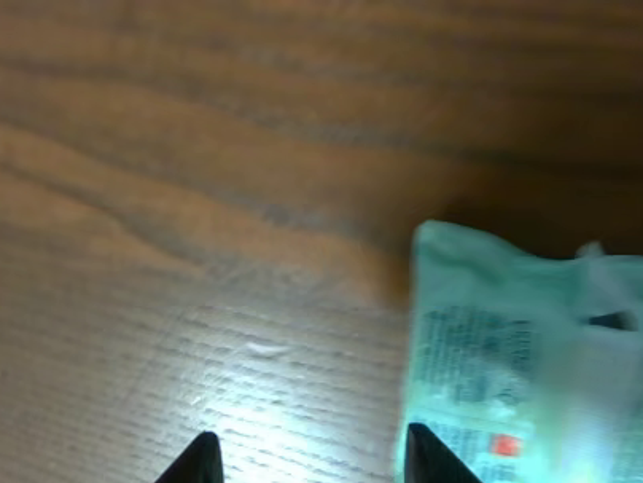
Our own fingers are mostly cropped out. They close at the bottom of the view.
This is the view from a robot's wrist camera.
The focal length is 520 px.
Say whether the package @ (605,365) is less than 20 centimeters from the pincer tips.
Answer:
Yes
